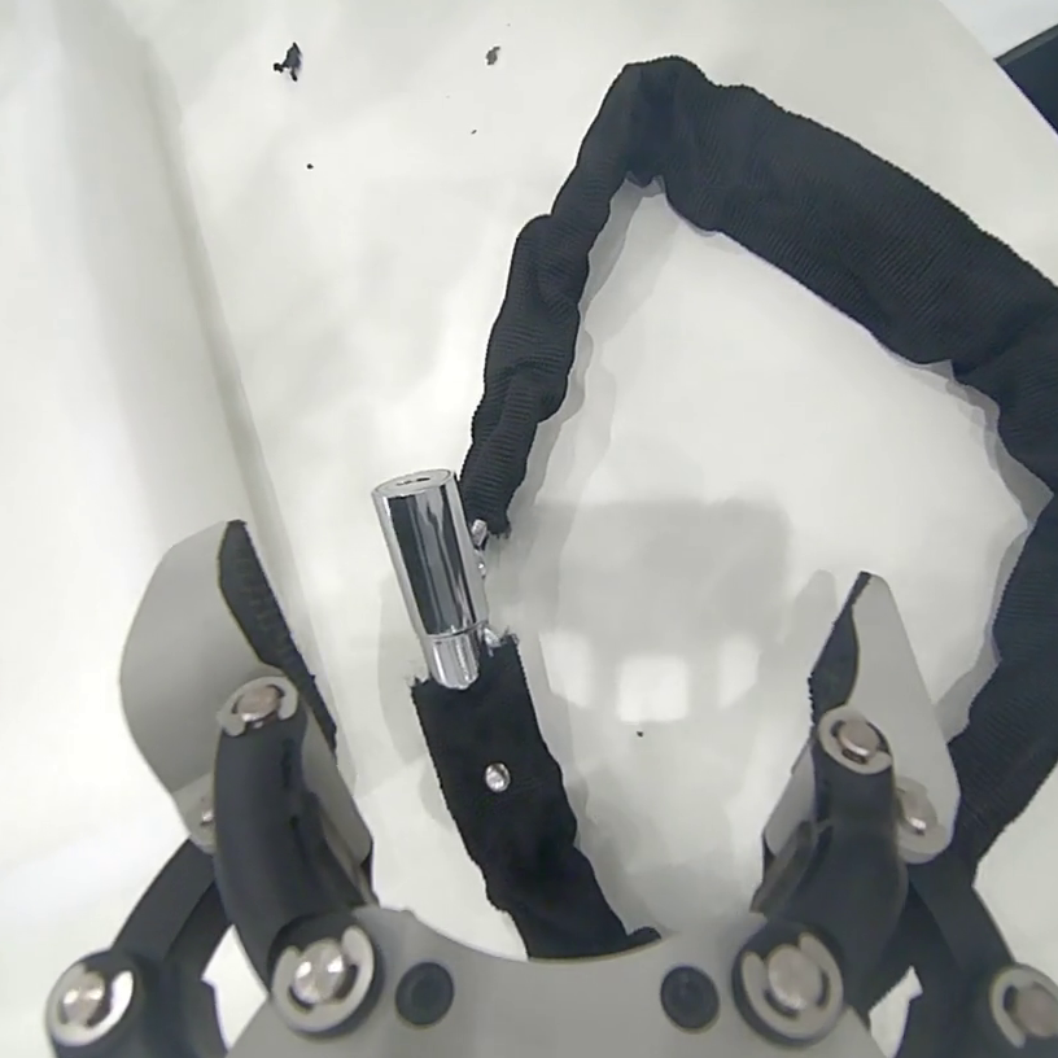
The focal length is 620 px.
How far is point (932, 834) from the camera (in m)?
0.081
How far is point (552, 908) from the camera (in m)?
0.138
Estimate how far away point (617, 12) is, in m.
0.193
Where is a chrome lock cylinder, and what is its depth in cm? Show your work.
Pixel: (432, 590)
Endpoints: (413, 474), (477, 678)
Size in pixels = √((477 - 413)² + (678 - 474)²) = 214 px
Real size ≈ 4.8 cm
Depth = focal length · real size / size in pixels = 620 · 4.8 / 214 = 13.9 cm
